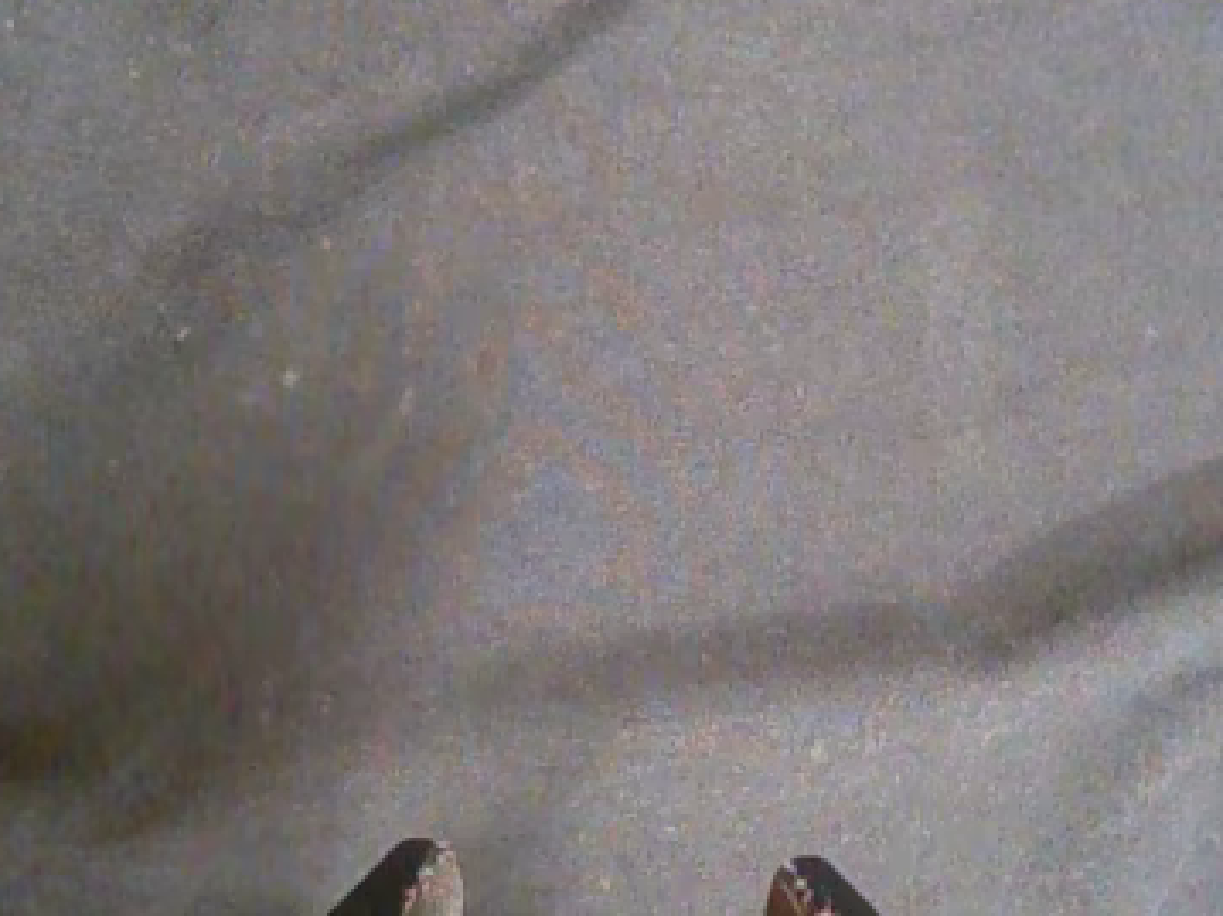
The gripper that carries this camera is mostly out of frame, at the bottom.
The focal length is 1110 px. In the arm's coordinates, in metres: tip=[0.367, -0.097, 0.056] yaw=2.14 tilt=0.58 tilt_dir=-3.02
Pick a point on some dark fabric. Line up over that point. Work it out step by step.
Dark fabric: pixel (666, 389)
Spot straight below the gripper: (489, 769)
Error right in the image ≈ 0.026 m
Error up in the image ≈ 0.056 m
Image right, in the arm's axes = (cos(yaw), sin(yaw)) = (cos(2.14), sin(2.14)) = (-0.539, 0.842)
Image up, in the arm's axes = (-sin(yaw), cos(yaw)) = (-0.842, -0.539)
Move = error right × image right + error up × image up = 0.026 × (-0.539, 0.842) + 0.056 × (-0.842, -0.539) = (-0.061, -0.008) m
Target = tip + move = (0.367, -0.097) + (-0.061, -0.008) = (0.306, -0.105) m
Length of the move = √((-0.061)² + (-0.008)²) = 0.062 m
Already lined up (within 0.02 m)? 0.062 ≥ 0.02, so no
